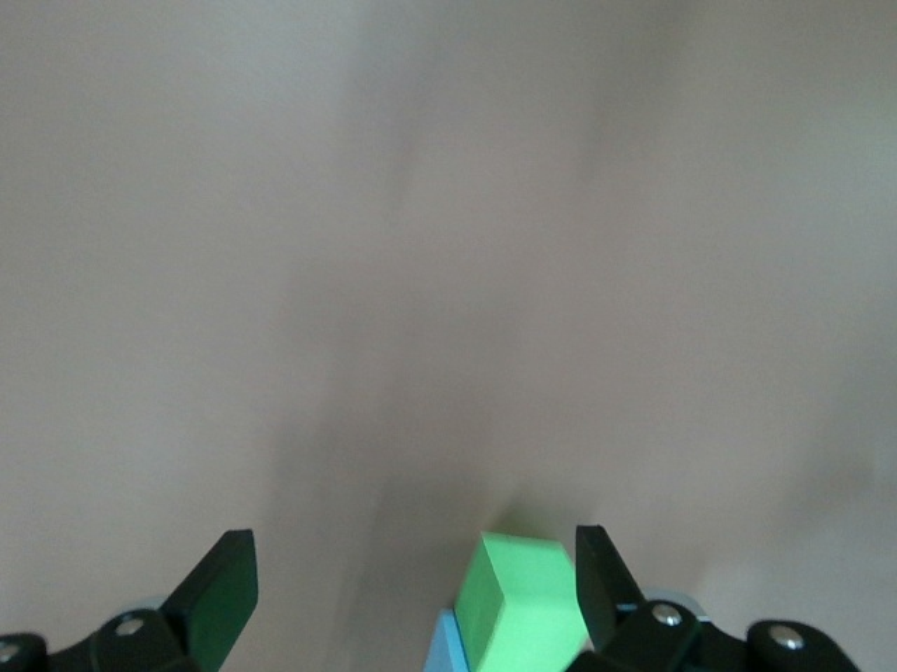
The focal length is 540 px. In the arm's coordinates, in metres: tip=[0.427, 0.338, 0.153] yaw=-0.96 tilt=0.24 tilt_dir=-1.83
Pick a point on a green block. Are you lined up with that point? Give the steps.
Green block: pixel (522, 604)
Spot straight below the gripper: (388, 364)
Gap right in the picture ~ 0.065 m
Gap up in the picture ~ -0.126 m
Picture right, in the arm's axes = (cos(yaw), sin(yaw)) = (cos(-0.96), sin(-0.96)) = (0.574, -0.819)
Picture up, in the arm's axes = (-sin(yaw), cos(yaw)) = (0.819, 0.574)
Move = gap right * picture right + gap up * picture up = 0.065 * (0.574, -0.819) + (-0.126) * (0.819, 0.574) = (-0.066, -0.126) m
Target = tip + move = (0.427, 0.338) + (-0.066, -0.126) = (0.361, 0.212) m
Length of the move = sqrt((-0.066)**2 + (-0.126)**2) = 0.142 m
Lined up (within 0.02 m)? 0.142 >= 0.02, so no
